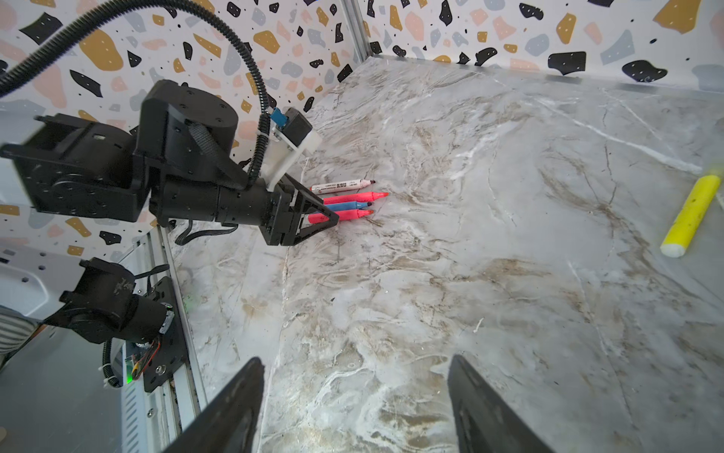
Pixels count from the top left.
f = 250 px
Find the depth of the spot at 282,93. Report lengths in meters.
0.702 meters
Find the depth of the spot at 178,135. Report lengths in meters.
0.214 meters
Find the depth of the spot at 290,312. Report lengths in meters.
0.368 meters
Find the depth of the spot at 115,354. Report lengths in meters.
0.451 meters
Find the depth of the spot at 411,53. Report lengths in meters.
0.667 meters
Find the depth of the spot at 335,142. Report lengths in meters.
0.563 meters
